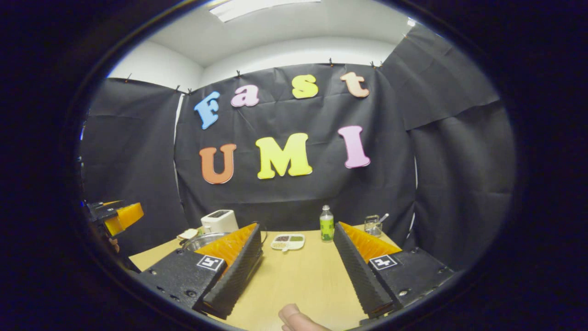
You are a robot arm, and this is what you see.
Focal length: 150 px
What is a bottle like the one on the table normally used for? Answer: Holding liquid
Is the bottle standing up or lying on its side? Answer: The bottle is standing upright.
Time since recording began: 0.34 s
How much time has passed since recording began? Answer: 0.34 s have passed since recording began.
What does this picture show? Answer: A fisheye view shows a gripper's two jaws over a wooden table with a few items on it, in front of black curtains with colourful letters spelling "Fast UMI".
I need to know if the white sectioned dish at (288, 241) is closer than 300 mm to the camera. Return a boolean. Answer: false
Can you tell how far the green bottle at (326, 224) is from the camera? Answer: 608 mm
